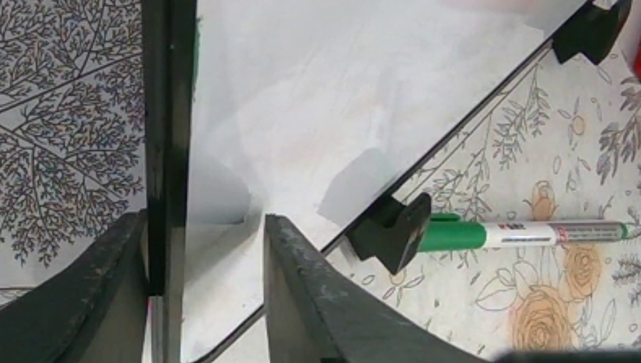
Tell me the distance from the viewpoint to point column 378, row 337. Report lengths in inches. Round it. Tell me briefly.
=> The scene depth at point column 378, row 337 is 3 inches.
Work out how much farther point column 459, row 326 lies from the camera than point column 57, row 157 does. Report lengths in inches. Round it. Use a full sentence.
=> Depth-wise, point column 459, row 326 exceeds point column 57, row 157 by 4 inches.
which is deeper point column 135, row 18 or point column 85, row 267
Use a full sentence.
=> Measured from the camera, the farther of point column 135, row 18 and point column 85, row 267 is point column 135, row 18.
Camera distance of point column 236, row 70, in inches? Round it. Use a full sentence.
=> In camera coordinates, point column 236, row 70 has a depth of 4 inches.
please estimate depth for point column 196, row 132
Report lengths in inches. Round it. Use a full sentence.
=> Relative to the camera, point column 196, row 132 sits at a depth of 4 inches.
Please compute the straight-line distance between point column 196, row 132 and point column 85, row 267. Report lengths in inches. Round it. Use a full sentence.
=> The Euclidean distance from point column 196, row 132 to point column 85, row 267 measures 1 inch.
